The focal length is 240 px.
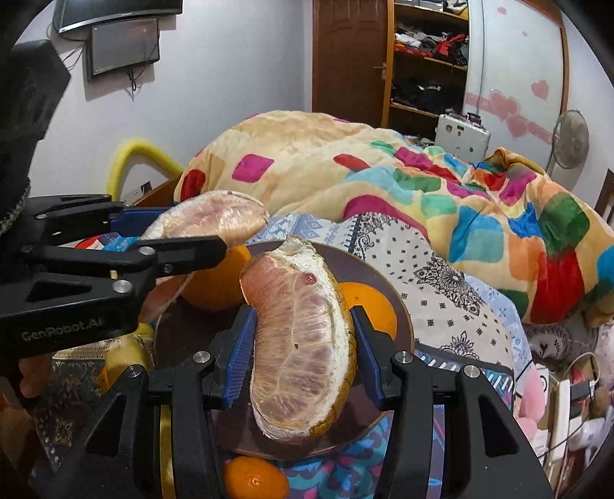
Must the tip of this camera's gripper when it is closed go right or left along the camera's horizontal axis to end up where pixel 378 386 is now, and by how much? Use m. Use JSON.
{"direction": "right", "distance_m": 0.025}

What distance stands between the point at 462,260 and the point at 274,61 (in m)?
2.217

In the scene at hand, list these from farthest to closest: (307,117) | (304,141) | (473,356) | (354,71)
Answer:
(354,71) > (307,117) > (304,141) > (473,356)

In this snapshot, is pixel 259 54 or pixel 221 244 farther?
pixel 259 54

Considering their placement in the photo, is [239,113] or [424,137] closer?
[239,113]

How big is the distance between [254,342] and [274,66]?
7.666ft

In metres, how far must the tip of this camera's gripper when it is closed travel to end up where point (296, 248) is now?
0.042

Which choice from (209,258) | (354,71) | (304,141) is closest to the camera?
(209,258)

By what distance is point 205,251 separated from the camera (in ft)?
0.380

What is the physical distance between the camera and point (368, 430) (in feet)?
0.332

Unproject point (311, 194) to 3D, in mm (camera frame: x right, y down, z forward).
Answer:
(22, -116, 447)

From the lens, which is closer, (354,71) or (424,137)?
(424,137)

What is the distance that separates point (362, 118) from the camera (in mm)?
2153

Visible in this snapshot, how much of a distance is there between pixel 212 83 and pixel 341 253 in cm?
161.4

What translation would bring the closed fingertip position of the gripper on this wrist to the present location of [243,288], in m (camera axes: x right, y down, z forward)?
(-0.034, -0.016, 0.008)

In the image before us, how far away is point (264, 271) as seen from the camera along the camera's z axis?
0.132m

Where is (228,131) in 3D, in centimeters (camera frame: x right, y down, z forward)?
(-21.9, -37.7, 63.8)

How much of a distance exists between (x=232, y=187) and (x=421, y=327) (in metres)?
0.471

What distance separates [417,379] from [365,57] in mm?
2666

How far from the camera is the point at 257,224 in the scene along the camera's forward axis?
138 mm

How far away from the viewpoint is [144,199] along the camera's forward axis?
0.557 meters

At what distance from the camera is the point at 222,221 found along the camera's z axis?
133 mm

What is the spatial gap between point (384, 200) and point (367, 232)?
3.07 inches

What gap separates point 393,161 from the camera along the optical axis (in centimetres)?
63.0

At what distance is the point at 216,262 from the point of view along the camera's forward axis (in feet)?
0.404

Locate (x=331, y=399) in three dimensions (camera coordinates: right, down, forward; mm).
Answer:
(12, 57, 80)

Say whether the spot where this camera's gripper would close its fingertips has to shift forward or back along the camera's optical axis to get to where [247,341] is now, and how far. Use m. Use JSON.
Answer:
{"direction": "back", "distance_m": 0.033}
